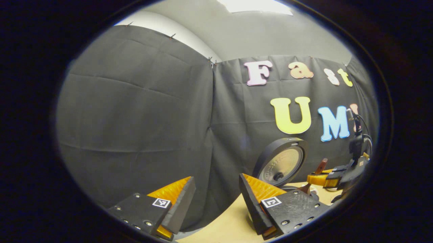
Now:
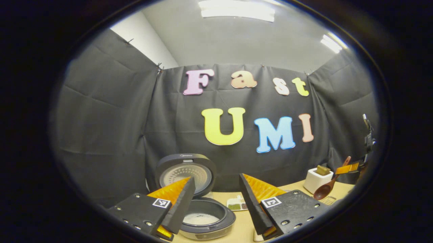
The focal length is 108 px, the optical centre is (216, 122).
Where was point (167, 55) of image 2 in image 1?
[209, 51]
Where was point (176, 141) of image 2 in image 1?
[246, 132]
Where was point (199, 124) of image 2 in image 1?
[269, 114]
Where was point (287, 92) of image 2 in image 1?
[338, 82]
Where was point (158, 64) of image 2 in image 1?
[209, 58]
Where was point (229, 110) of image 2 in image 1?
[296, 100]
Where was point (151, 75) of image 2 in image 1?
[206, 68]
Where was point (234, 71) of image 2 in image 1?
[290, 62]
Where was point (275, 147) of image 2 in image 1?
[335, 136]
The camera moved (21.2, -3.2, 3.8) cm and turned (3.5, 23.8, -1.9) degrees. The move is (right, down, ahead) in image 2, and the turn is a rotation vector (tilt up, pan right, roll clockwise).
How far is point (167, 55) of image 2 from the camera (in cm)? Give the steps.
Match in image 1: (209, 51)
Lens distortion: too large to triangulate
Depth by eye ≈ 201.9 cm
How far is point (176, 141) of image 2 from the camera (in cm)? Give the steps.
Match in image 1: (246, 132)
Lens distortion: too large to triangulate
Depth by eye ≈ 82.5 cm
